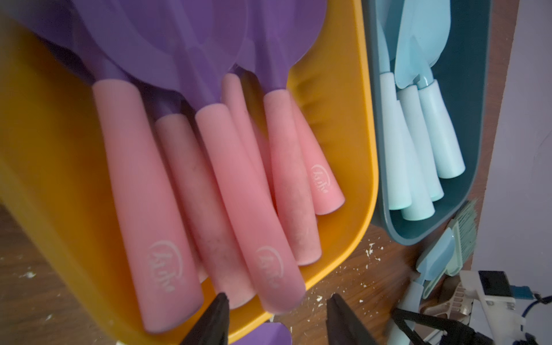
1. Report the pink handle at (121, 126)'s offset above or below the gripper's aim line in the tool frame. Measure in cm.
The up/down move of the end effector in its own frame that lines it up with the pink handle at (121, 126) is 7.0 centimeters up.
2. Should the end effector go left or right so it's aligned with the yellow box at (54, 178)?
Left, as far as I can tell.
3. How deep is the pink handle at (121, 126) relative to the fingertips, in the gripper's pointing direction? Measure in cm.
2.5 centimeters more.
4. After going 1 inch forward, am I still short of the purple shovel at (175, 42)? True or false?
True
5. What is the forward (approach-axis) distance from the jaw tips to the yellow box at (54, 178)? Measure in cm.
The yellow box at (54, 178) is 0.9 centimeters ahead.
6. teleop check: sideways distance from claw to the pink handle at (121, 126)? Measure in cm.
It's 6.8 centimeters left.
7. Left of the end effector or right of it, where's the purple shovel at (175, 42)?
Should be left.
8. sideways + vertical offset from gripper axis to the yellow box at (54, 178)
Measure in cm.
To center the yellow box at (54, 178) on the tool axis, the gripper moves 9.1 centimeters left and 5.3 centimeters up.
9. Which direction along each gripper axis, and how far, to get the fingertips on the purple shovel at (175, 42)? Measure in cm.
You'd move 5.0 centimeters left, 10.2 centimeters up and 5.3 centimeters forward.
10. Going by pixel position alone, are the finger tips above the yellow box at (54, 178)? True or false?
False.
